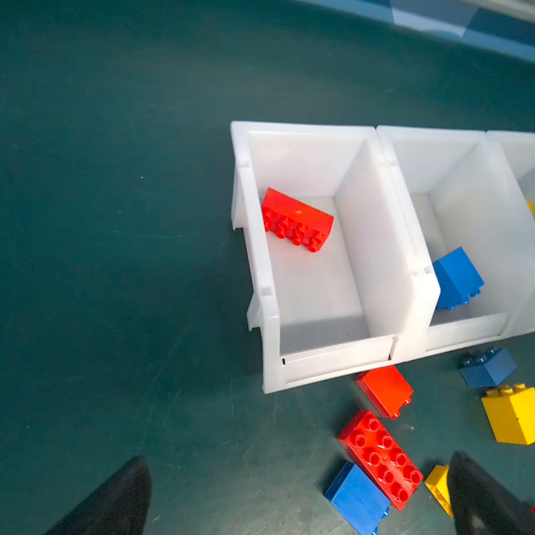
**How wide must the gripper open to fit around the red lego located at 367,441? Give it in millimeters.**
32 millimeters

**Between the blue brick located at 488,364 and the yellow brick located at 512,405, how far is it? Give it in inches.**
1.4 inches

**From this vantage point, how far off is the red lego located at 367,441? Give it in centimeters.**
23.1 centimeters

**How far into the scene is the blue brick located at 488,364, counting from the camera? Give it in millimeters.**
264 millimeters

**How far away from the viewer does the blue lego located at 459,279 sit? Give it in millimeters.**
262 millimeters

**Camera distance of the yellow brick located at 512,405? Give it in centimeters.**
25.8 centimeters

